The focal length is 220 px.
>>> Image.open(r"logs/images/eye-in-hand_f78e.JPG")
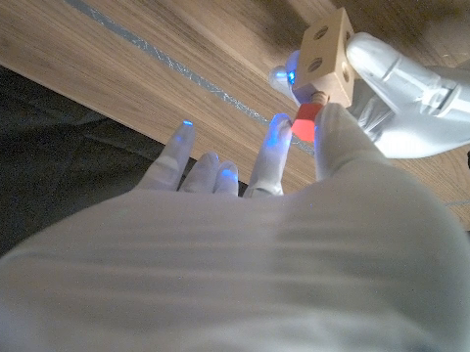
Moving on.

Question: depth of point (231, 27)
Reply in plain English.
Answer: The distance between the camera and point (231, 27) comes out to 28.4 cm.

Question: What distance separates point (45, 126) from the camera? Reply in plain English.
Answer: The distance between the camera and point (45, 126) comes out to 45.1 cm.

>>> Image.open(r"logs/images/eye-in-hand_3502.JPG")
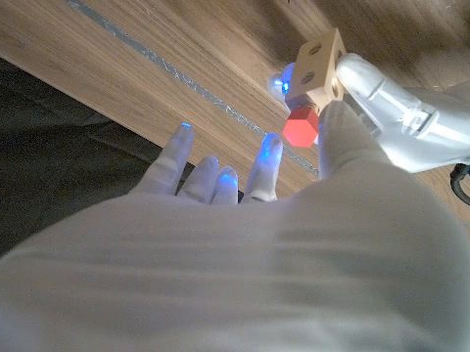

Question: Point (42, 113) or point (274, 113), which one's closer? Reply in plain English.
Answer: Weighing point (274, 113) against point (42, 113) for camera distance, the nearer is point (274, 113).

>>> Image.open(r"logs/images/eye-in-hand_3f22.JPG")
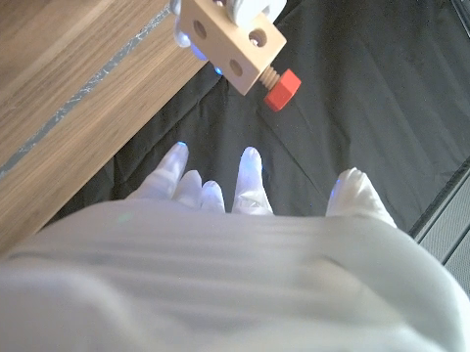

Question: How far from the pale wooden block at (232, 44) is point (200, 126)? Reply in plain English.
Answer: A straight line from point (200, 126) to the pale wooden block at (232, 44) would be 47.9 cm long.

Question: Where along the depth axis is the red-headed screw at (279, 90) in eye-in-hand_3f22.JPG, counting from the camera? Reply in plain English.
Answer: Looking through the camera, the red-headed screw at (279, 90) in eye-in-hand_3f22.JPG is about 14.1 cm away.

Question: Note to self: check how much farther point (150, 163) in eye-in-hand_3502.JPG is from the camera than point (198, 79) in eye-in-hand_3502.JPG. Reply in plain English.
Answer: Point (150, 163) in eye-in-hand_3502.JPG sits deeper in the scene than point (198, 79) in eye-in-hand_3502.JPG, by 19.3 cm.

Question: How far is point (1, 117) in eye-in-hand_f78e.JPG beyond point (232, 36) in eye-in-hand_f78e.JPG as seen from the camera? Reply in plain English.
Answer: Subtracting the depth of point (232, 36) in eye-in-hand_f78e.JPG from that of point (1, 117) in eye-in-hand_f78e.JPG gives 12.1 cm.

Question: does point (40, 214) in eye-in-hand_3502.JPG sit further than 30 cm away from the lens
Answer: yes

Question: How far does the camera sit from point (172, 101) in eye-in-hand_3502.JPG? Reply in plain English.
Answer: The scene depth at point (172, 101) in eye-in-hand_3502.JPG is 42.8 cm.

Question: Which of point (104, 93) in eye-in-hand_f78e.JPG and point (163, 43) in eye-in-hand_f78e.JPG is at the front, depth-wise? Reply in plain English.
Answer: Out of point (104, 93) in eye-in-hand_f78e.JPG and point (163, 43) in eye-in-hand_f78e.JPG, closest to the camera is point (163, 43) in eye-in-hand_f78e.JPG.

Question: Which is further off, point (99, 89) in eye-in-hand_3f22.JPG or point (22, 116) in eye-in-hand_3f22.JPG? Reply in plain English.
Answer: Of point (99, 89) in eye-in-hand_3f22.JPG and point (22, 116) in eye-in-hand_3f22.JPG, the more remote from the camera is point (99, 89) in eye-in-hand_3f22.JPG.

